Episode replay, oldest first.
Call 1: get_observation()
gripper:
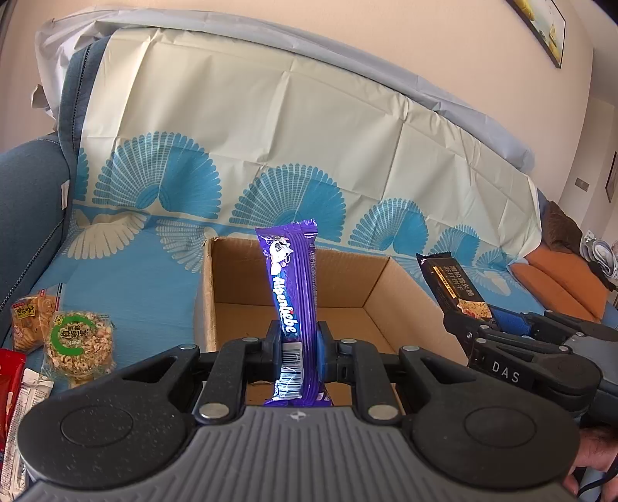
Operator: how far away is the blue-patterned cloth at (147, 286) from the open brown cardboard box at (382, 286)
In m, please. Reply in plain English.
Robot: The distance from the open brown cardboard box at (382, 286) to the blue-patterned cloth at (147, 286) is 0.369 metres.
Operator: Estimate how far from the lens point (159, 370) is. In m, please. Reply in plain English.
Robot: Point (159, 370) sits 0.078 metres from the camera.
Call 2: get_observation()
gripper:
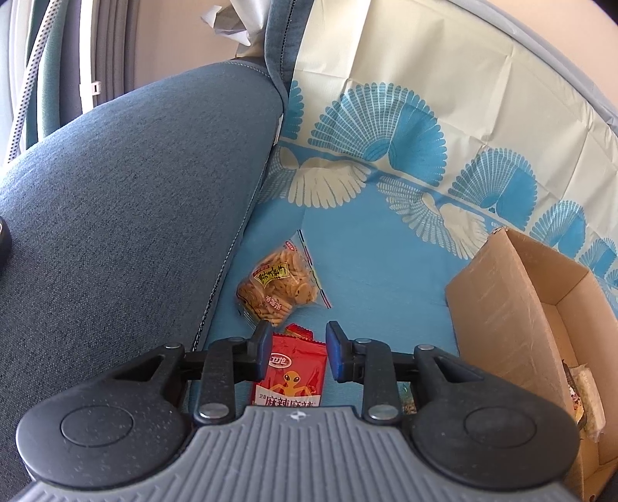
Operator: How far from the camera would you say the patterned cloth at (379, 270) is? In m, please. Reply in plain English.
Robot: From where the picture was taken, the patterned cloth at (379, 270) is about 0.371 metres away.
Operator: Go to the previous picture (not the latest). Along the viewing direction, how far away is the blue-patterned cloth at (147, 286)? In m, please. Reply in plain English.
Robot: The blue-patterned cloth at (147, 286) appears at a camera distance of 0.398 metres.
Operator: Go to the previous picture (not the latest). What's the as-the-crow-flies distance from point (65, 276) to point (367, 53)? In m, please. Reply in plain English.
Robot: The distance separating point (65, 276) and point (367, 53) is roughly 0.879 metres.
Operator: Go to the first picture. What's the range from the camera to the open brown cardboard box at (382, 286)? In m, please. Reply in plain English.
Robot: Looking through the camera, the open brown cardboard box at (382, 286) is about 0.445 metres away.
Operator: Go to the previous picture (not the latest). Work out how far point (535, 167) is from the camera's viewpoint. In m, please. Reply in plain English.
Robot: The photo places point (535, 167) at a depth of 1.040 metres.
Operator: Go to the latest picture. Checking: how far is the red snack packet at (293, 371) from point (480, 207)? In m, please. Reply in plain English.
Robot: As the crow flies, the red snack packet at (293, 371) to point (480, 207) is 0.543 metres.
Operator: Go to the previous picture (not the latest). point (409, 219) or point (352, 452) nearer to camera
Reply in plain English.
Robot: Of point (409, 219) and point (352, 452), the one in front from the camera's view is point (352, 452).
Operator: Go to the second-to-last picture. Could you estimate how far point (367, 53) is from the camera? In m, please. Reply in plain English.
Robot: The range from the camera to point (367, 53) is 0.649 metres.
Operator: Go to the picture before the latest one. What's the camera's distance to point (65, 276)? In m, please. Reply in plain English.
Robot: The distance from the camera to point (65, 276) is 0.337 metres.
